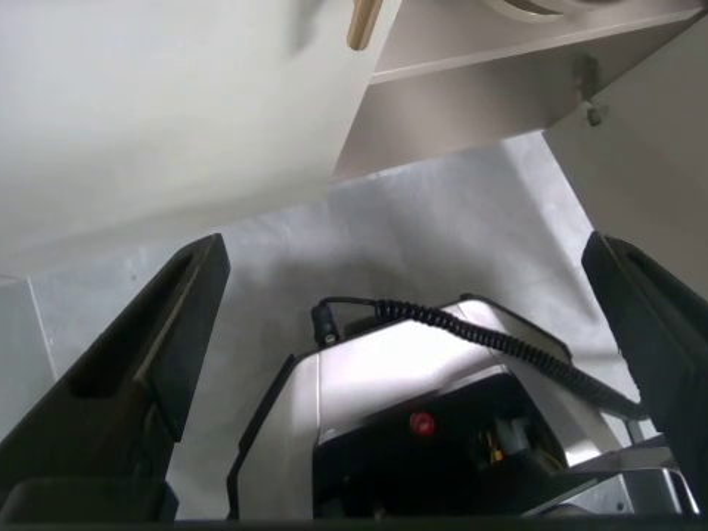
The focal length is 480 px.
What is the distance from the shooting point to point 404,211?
795mm

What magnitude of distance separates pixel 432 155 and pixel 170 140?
0.44 metres

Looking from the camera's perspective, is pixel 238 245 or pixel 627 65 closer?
pixel 627 65

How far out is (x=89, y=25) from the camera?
0.669ft

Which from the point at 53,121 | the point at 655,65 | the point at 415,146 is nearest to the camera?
the point at 53,121

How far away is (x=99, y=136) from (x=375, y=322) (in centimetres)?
35.7

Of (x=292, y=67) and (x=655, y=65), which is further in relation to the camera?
(x=655, y=65)

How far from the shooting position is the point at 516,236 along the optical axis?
32.87 inches

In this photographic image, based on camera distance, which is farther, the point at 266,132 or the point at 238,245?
the point at 238,245

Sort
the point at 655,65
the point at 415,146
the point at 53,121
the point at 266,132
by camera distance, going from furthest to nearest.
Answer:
the point at 415,146, the point at 655,65, the point at 266,132, the point at 53,121

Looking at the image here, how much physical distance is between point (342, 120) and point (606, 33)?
270 mm

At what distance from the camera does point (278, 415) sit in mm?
527

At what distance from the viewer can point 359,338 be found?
0.54m

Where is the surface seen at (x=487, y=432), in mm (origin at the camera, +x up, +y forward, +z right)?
(-197, 556, 158)

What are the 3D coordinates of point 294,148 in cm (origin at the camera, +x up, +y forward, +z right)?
(10.7, 44.0, -5.3)

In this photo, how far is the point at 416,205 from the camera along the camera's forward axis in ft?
2.62

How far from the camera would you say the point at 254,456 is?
0.52 meters

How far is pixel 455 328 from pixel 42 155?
43.0 cm

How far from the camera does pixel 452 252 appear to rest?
812mm

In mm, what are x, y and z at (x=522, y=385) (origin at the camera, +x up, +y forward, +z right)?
(-144, 568, 204)

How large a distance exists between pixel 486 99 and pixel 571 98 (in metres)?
0.12

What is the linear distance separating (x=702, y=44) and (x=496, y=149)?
0.38 m

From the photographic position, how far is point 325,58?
298 mm
